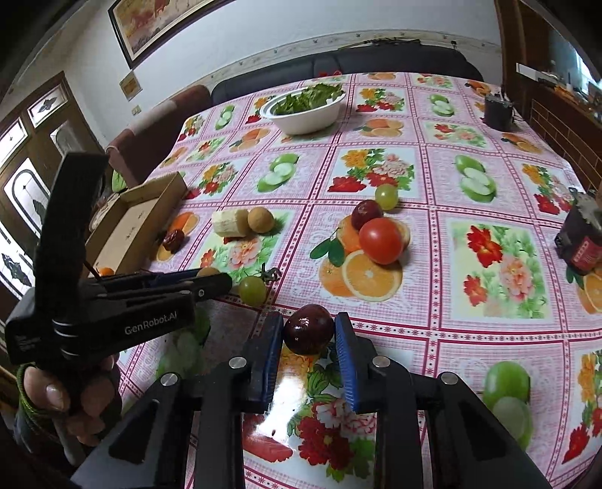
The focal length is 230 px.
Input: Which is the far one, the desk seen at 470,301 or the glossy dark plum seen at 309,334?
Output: The farther one is the desk.
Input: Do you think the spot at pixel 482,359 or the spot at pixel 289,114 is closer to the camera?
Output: The spot at pixel 482,359 is nearer the lens.
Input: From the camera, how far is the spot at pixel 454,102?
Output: The spot at pixel 454,102 sits about 12.2 in away.
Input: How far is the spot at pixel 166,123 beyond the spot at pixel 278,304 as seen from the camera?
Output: Close to 39.0 in.
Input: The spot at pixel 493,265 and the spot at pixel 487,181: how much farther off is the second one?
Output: Estimated 2.0 in.
